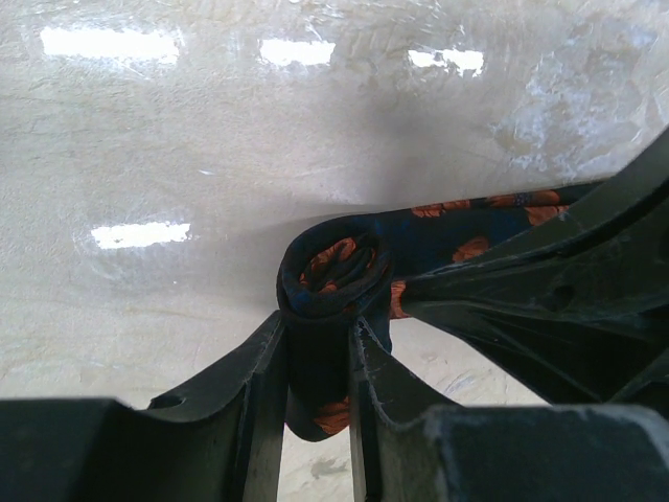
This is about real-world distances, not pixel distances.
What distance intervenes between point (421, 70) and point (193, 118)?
0.10m

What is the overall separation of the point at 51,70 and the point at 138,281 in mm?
88

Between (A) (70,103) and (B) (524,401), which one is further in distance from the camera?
(B) (524,401)

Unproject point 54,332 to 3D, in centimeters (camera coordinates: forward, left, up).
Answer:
(18.2, 12.9, -3.5)

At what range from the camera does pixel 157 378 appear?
7.91 inches

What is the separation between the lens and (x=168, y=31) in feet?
0.50

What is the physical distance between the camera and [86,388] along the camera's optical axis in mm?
195

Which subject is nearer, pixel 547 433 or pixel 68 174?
pixel 547 433

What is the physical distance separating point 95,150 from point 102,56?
0.114 feet

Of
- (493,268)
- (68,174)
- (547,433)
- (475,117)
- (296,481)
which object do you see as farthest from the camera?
(296,481)

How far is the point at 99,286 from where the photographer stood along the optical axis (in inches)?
7.04

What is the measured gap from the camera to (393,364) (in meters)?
0.10

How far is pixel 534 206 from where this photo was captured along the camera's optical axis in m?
0.20

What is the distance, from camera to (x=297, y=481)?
0.24 metres

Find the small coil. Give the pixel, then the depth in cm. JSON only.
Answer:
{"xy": [332, 267], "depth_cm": 15.8}

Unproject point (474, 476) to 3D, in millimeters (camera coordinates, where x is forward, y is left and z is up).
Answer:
(30, -10, -16)

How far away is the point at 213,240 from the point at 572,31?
0.19m

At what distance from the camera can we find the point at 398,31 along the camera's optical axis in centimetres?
16.9
